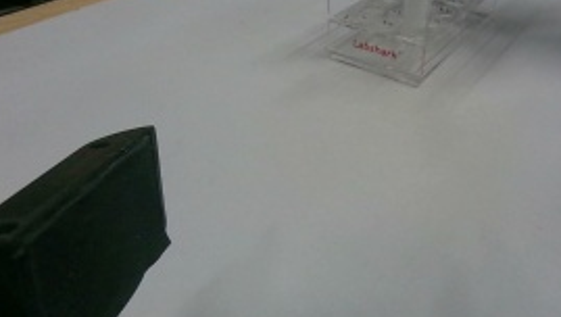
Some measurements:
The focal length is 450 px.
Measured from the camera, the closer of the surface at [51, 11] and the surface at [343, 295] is the surface at [343, 295].
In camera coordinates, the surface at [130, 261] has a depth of three inches.
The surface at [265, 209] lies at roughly nine inches from the camera.
